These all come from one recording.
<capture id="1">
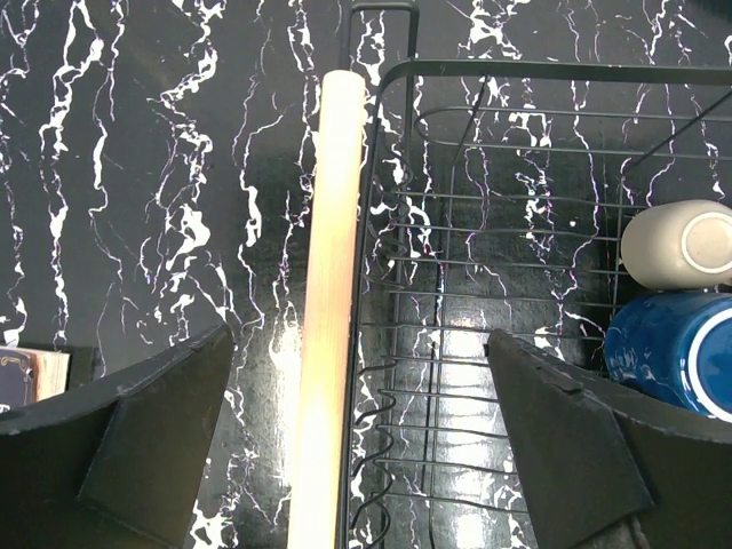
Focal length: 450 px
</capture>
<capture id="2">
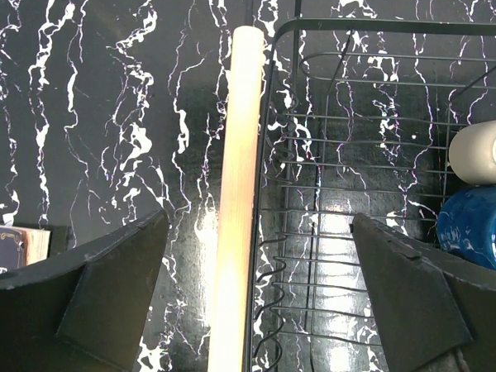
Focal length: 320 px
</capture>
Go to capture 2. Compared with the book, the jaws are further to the right in the image.
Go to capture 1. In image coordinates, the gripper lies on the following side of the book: right.
